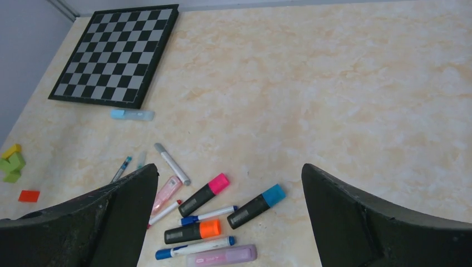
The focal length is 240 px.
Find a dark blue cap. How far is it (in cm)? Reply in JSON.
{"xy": [274, 194], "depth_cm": 39.2}
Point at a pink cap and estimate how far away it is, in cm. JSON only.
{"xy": [219, 183], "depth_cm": 42.7}
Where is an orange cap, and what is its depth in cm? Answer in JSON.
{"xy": [210, 227], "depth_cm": 40.4}
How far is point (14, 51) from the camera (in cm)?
71.2
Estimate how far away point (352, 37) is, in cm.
47.6
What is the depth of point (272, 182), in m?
0.417
